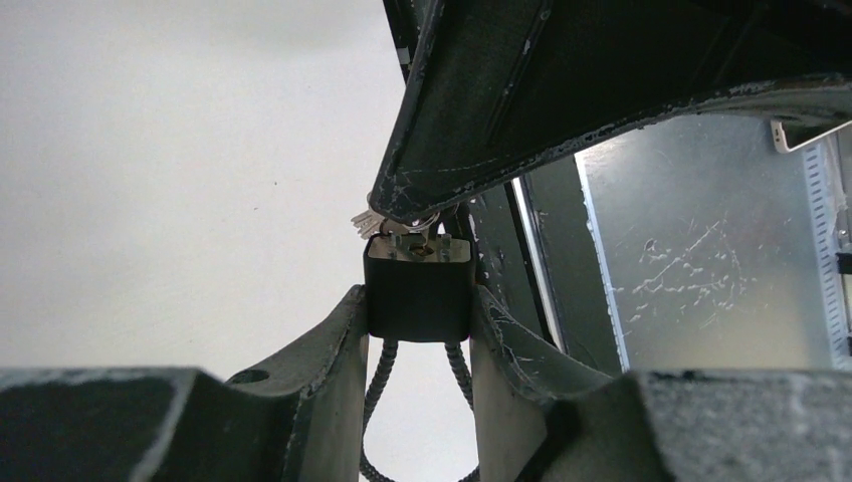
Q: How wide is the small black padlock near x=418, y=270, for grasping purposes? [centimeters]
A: ~3.3 centimeters
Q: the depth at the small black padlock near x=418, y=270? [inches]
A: ~5.1 inches
